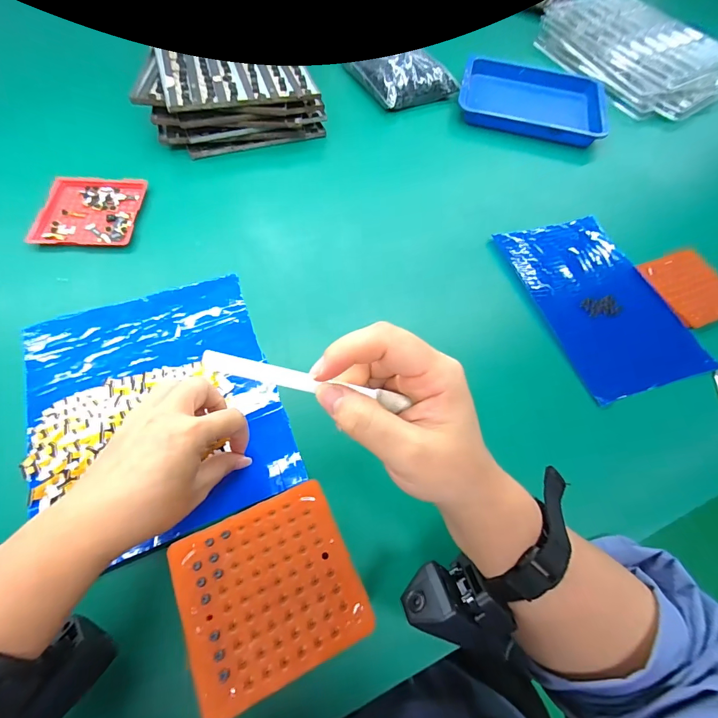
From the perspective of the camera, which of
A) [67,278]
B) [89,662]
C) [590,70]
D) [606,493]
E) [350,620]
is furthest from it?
[590,70]

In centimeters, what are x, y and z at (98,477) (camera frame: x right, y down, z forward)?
(-14.8, 6.7, 21.8)

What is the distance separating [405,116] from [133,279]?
1.474ft

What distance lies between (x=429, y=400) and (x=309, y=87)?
19.23 inches

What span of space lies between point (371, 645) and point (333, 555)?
98 millimetres

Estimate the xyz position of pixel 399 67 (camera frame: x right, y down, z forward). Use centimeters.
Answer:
(5.9, -41.9, 55.1)

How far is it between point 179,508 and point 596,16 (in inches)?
38.97

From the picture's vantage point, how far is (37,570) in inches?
7.11

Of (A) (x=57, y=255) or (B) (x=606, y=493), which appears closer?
(B) (x=606, y=493)

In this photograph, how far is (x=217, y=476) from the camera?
27.1 centimetres

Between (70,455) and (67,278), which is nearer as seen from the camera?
(70,455)

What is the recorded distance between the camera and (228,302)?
384 millimetres

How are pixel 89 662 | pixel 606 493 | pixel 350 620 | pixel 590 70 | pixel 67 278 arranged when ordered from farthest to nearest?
pixel 590 70, pixel 67 278, pixel 606 493, pixel 89 662, pixel 350 620

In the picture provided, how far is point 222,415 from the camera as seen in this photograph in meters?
0.26

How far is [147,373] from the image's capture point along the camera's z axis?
342 millimetres

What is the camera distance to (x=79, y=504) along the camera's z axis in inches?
8.10

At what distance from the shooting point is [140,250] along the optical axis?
413mm

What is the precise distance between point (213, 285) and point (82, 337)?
0.13m

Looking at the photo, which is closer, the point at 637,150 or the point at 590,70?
the point at 637,150

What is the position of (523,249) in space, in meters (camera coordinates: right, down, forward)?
(0.196, -0.130, 0.456)

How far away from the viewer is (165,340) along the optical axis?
0.36 metres

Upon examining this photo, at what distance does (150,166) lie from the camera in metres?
0.47

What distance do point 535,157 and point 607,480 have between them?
18.82 inches
